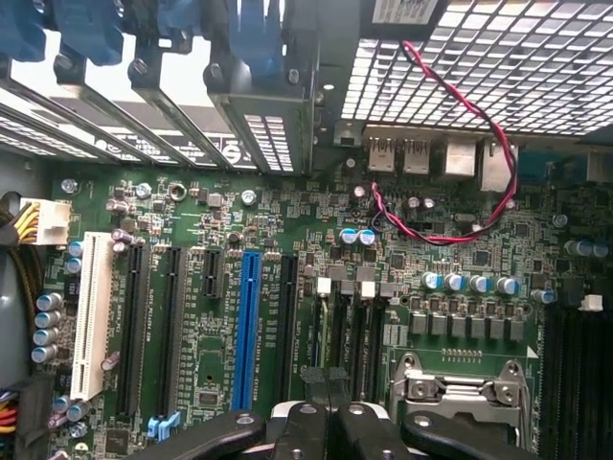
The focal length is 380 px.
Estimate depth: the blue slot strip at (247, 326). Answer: About 19.9 cm from the camera.
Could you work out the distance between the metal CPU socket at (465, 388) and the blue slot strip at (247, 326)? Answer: About 12.0 cm.
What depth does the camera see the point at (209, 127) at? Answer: Maybe 13.5 cm.
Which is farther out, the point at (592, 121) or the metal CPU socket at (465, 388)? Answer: The metal CPU socket at (465, 388) is the farther one.
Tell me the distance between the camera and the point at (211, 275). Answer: 19.9 cm from the camera.
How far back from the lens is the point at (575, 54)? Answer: 10.4 cm from the camera.
